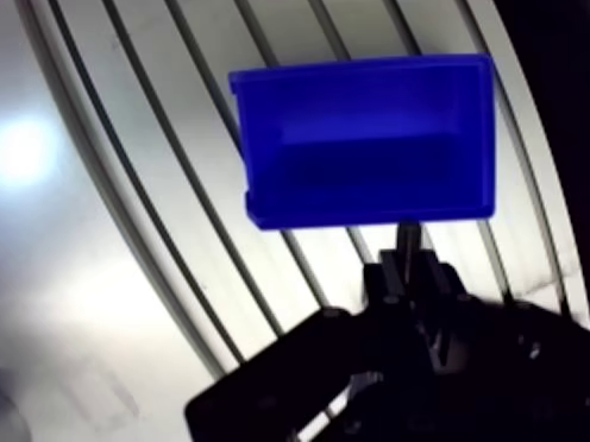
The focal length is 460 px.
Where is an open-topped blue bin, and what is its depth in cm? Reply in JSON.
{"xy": [365, 138], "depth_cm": 33.9}
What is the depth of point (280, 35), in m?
0.320
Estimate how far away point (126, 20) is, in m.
0.320
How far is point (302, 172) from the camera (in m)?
0.340
